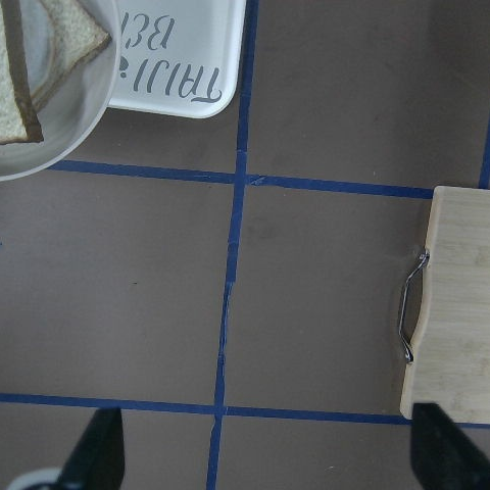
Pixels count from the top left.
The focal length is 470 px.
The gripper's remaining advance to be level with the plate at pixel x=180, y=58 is 11.5 in.
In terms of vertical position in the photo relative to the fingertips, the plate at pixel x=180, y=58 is further up.
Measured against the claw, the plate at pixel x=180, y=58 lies left.
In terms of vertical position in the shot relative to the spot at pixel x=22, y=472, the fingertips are further up.
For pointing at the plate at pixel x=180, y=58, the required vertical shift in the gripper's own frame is up.
